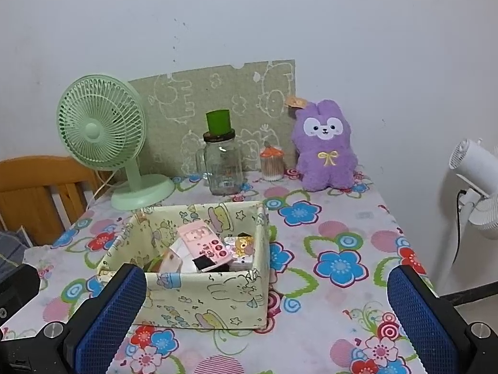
Pushing the purple plush toy in a straight line until it touches the green desk fan: which way does the purple plush toy travel in the camera's view, left or right? Answer in JSON. Answer: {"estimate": "left"}
If the green desk fan were in the middle of the frame, which direction, left or right, would the camera turn to put the purple plush toy there instead? Answer in JSON. Answer: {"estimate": "right"}
